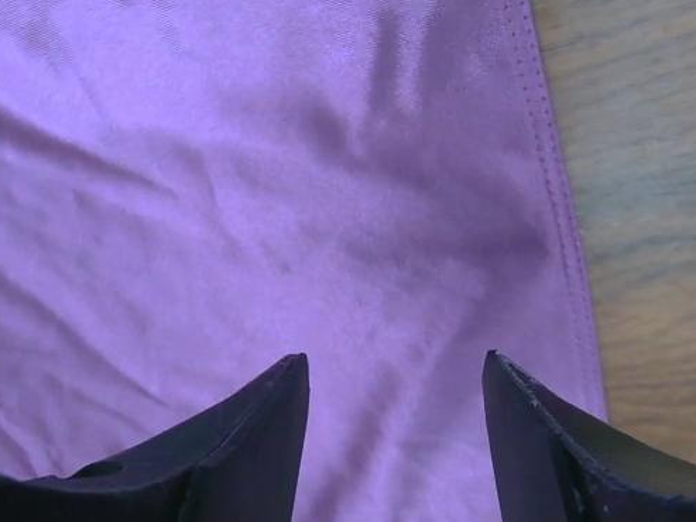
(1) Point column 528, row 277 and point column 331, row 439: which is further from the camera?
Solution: point column 331, row 439
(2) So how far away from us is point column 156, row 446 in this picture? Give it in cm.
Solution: 8.7
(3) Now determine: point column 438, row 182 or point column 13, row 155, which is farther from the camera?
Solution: point column 13, row 155
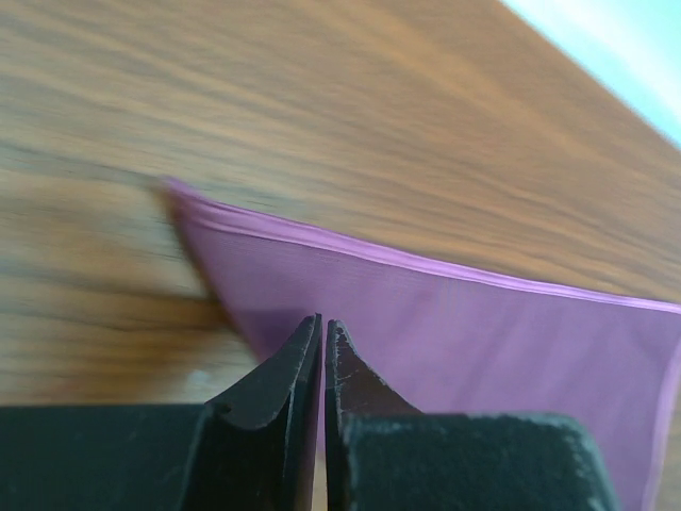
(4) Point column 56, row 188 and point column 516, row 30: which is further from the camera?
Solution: point column 516, row 30
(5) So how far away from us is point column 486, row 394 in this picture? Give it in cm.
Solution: 24.4
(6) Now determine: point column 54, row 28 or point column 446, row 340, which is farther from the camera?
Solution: point column 446, row 340
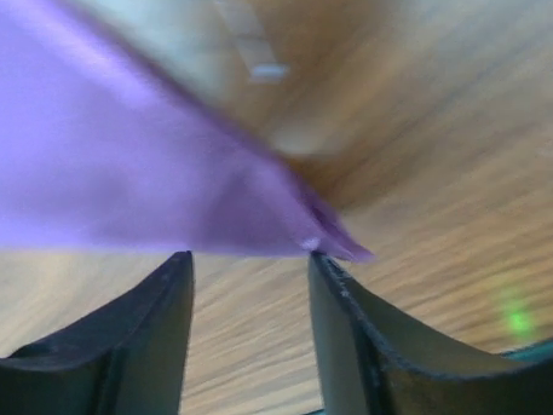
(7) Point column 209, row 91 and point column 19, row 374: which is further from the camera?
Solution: point column 209, row 91
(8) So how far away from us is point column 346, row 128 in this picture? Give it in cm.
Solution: 13.5
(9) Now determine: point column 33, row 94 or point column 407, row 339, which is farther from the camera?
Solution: point column 33, row 94
